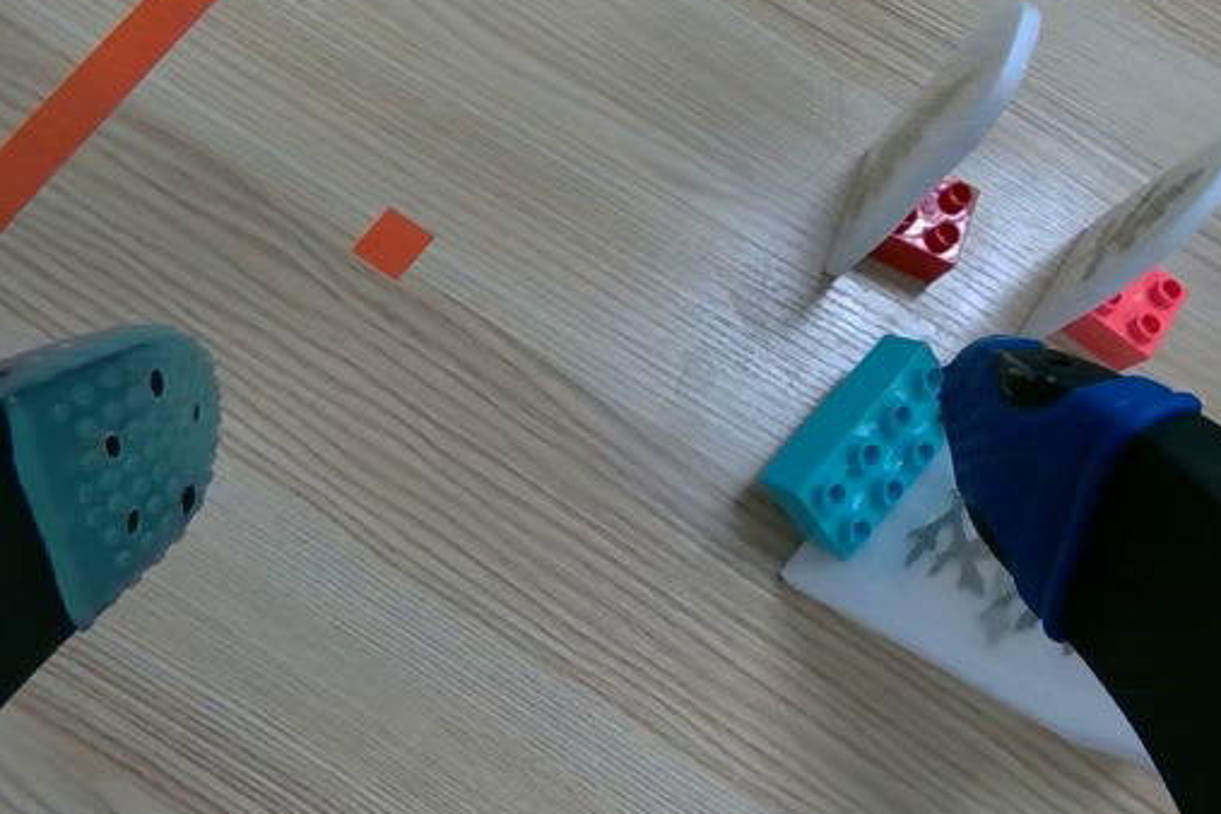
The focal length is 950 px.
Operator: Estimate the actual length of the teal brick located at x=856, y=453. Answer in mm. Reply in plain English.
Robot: The overall length of the teal brick located at x=856, y=453 works out to 68 mm.
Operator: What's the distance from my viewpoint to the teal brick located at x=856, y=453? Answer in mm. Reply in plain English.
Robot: The teal brick located at x=856, y=453 has a depth from the camera of 284 mm.
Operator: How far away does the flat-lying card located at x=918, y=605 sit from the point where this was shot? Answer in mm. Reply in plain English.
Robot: From the viewpoint of this photo, the flat-lying card located at x=918, y=605 is 263 mm away.
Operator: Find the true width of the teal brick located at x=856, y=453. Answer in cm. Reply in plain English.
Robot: The teal brick located at x=856, y=453 has a width of 4 cm.
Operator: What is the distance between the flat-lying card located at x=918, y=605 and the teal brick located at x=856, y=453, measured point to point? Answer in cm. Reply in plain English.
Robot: The straight-line distance between the flat-lying card located at x=918, y=605 and the teal brick located at x=856, y=453 is 5 cm.
